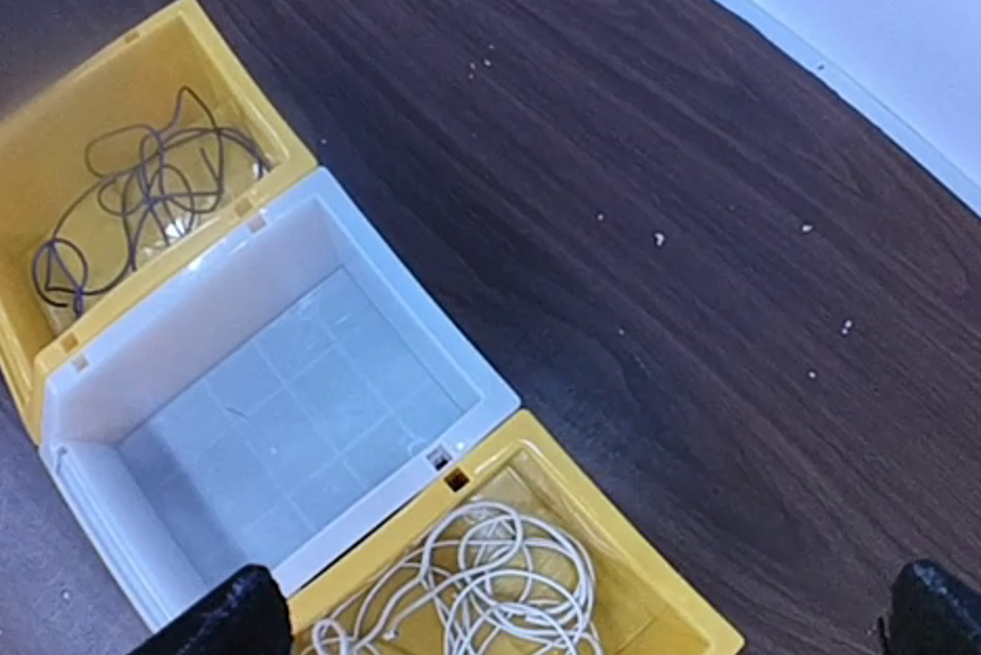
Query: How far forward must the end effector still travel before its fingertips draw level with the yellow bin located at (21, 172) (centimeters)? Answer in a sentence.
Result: Depth-wise, along the approach, the yellow bin located at (21, 172) lies in front of the fingers by 19.0 cm.
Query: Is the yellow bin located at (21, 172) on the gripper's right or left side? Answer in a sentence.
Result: In this image, the yellow bin located at (21, 172) sits on the gripper's left.
